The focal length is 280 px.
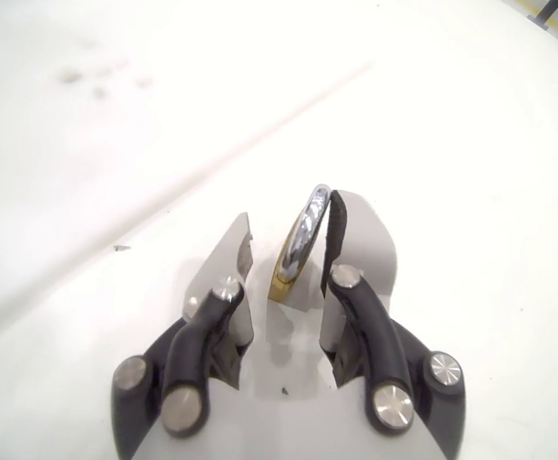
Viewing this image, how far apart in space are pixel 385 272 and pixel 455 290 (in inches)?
3.86

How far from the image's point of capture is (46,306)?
133 millimetres

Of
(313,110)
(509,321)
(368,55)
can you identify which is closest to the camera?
(509,321)

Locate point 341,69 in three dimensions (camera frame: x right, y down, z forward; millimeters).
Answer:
(49, -125, 208)

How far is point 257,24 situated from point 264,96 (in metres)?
0.081

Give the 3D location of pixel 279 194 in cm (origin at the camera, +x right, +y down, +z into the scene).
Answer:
(0.1, -2.0, 16.4)

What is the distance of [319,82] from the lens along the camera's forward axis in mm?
201

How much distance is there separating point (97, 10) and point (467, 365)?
0.349 meters

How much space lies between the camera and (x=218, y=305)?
0.252 ft

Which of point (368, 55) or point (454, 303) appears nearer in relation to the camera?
point (454, 303)

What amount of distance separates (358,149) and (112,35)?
19.8cm

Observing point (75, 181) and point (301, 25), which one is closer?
point (75, 181)

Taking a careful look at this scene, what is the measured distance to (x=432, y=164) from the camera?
7.20 inches

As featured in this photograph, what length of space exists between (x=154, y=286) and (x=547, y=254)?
9.41 inches

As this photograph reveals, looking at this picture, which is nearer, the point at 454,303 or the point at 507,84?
the point at 454,303

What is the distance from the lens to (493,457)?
4.89 inches

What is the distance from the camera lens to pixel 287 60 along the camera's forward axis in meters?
0.206

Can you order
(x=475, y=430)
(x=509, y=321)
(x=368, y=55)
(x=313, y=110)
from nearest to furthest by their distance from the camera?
(x=475, y=430), (x=509, y=321), (x=313, y=110), (x=368, y=55)

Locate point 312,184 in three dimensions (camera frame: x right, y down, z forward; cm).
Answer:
(2.0, -2.7, 16.8)

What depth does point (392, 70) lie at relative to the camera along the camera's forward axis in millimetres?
214

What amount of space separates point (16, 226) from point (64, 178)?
33mm

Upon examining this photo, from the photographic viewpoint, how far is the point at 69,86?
0.586 ft

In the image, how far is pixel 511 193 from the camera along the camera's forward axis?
0.592ft
